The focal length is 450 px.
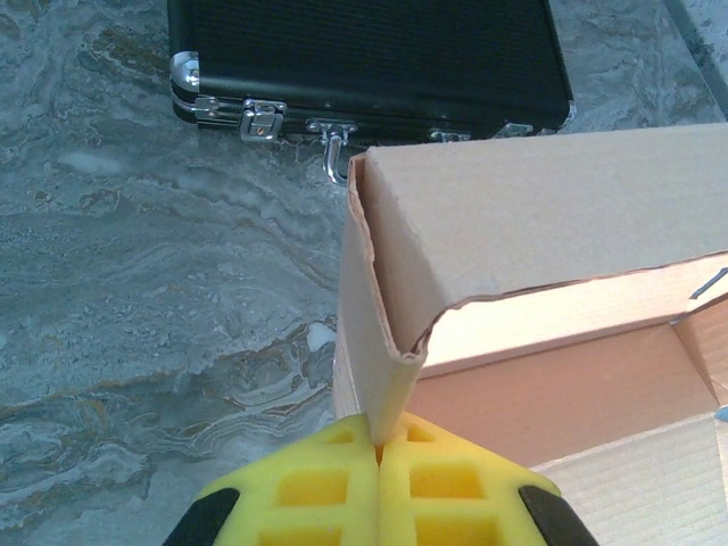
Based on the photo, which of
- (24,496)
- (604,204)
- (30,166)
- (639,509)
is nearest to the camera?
(604,204)

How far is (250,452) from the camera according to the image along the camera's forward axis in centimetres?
26.9

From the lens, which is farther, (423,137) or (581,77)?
(581,77)

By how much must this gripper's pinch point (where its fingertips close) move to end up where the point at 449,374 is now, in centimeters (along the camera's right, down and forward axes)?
(2.9, 0.3, 7.4)

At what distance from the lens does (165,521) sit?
0.245 m

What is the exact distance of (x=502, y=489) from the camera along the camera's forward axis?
6.1cm

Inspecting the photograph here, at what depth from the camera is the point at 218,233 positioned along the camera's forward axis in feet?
0.958

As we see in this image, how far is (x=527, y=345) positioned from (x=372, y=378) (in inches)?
4.41

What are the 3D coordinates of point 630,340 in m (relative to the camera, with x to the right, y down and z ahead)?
(0.106, 0.027, 0.180)

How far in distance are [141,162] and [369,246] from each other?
0.266 m

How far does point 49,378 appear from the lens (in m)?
0.241

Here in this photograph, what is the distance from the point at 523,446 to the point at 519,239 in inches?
4.62

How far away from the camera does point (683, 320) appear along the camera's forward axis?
179mm

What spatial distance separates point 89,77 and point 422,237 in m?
0.313

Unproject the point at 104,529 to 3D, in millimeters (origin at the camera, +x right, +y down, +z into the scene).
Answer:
(-141, 136, 234)

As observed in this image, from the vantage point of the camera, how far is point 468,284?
60mm

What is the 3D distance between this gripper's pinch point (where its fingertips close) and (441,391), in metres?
0.074

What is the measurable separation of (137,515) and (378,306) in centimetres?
24.9

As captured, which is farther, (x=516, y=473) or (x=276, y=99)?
(x=276, y=99)

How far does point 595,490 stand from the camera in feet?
0.511

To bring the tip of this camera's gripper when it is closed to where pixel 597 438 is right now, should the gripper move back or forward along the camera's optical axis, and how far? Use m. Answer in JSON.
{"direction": "forward", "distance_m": 0.069}

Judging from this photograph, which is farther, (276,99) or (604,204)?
(276,99)

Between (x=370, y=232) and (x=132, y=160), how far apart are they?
263mm

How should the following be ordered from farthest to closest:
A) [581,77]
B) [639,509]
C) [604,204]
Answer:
[581,77], [639,509], [604,204]

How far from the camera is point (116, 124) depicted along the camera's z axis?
28.4cm

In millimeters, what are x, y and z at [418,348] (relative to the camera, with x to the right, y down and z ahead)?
(7, 11, 66)

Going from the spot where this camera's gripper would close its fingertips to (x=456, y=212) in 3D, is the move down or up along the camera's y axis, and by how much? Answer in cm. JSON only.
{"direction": "up", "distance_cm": 4.5}
